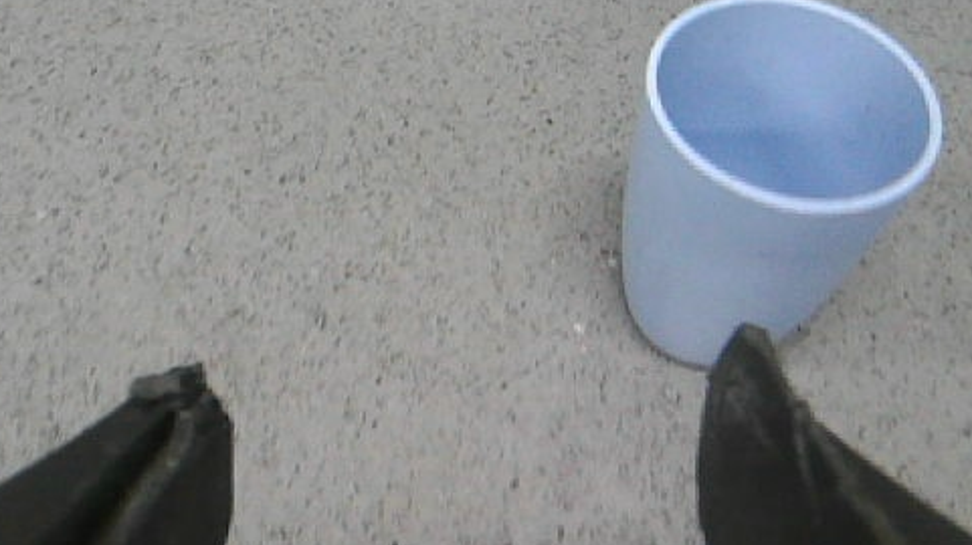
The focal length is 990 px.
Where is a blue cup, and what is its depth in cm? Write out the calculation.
Position in the image: (791, 124)
Endpoints: (631, 307), (862, 19)
Size in pixels = √((862 − 631)² + (307 − 19)²) = 369 px
True size ≈ 11.3 cm
Depth = focal length × true size ÷ size in pixels = 990 × 11.3 ÷ 369 = 30.3 cm
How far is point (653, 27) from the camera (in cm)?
43.7
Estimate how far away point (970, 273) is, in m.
0.365
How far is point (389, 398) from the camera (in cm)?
32.0
